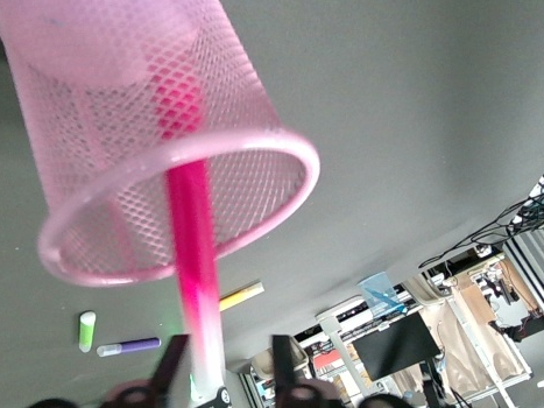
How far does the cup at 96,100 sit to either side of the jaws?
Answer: 0.031 m left
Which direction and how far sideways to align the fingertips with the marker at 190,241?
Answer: 0.010 m left
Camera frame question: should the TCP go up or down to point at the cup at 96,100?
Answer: up
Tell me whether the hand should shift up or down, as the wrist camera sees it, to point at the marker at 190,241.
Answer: up
